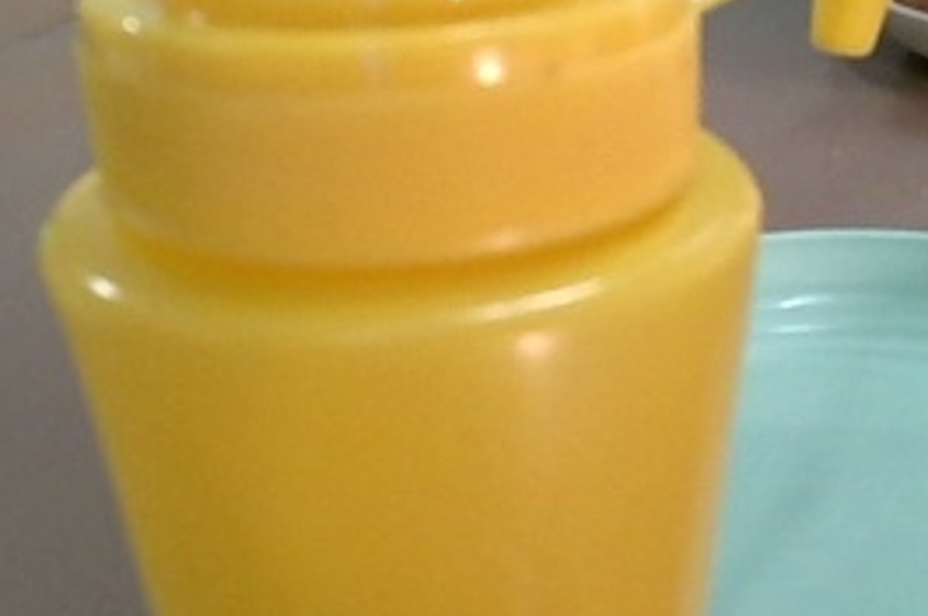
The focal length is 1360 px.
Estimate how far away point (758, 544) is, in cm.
26.7
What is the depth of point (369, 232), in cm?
6.9
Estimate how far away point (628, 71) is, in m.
0.073
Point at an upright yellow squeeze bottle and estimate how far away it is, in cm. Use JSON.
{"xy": [393, 474], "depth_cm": 7.3}
